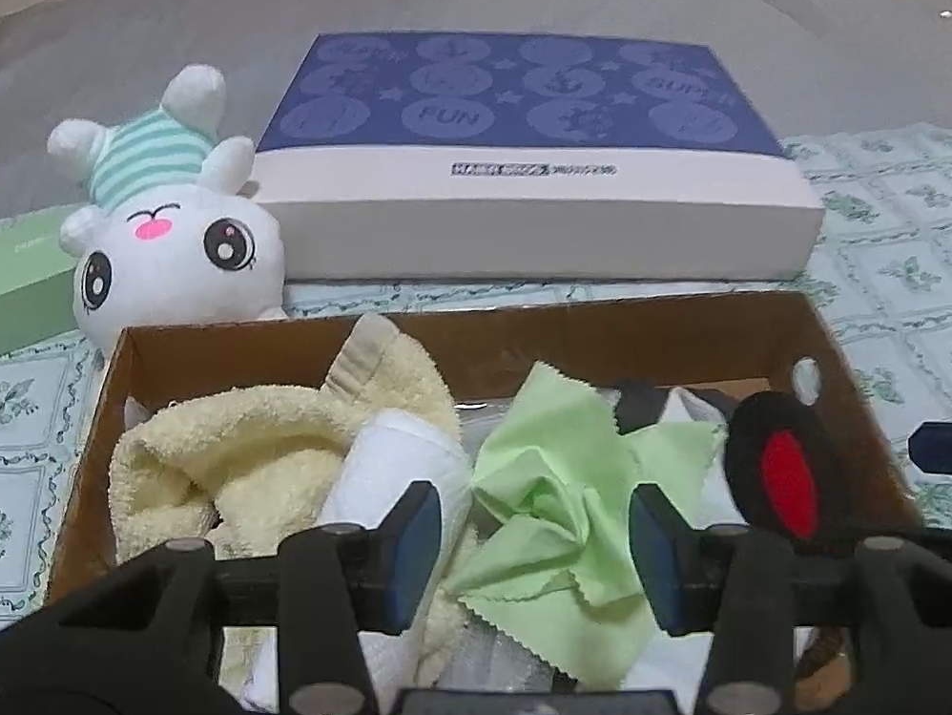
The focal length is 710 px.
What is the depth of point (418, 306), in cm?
40.7
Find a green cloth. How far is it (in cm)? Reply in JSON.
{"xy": [557, 579], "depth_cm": 23.7}
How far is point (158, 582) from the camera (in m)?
0.083
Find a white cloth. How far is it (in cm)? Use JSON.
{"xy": [399, 451], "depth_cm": 24.7}
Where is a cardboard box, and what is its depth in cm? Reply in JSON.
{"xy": [17, 283], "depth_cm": 34.4}
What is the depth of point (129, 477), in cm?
22.7
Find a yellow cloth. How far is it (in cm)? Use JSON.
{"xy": [239, 468], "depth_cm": 25.7}
